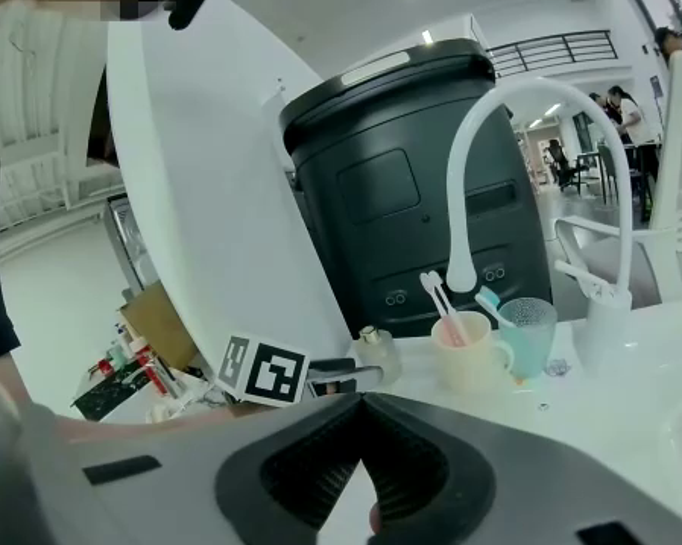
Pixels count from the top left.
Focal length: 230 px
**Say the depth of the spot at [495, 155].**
37.7 centimetres

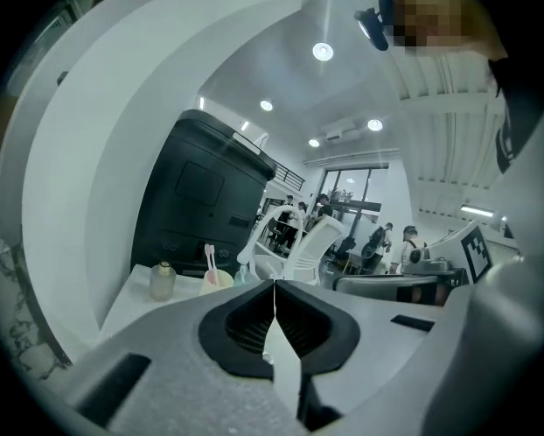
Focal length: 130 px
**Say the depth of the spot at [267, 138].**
565.3 centimetres

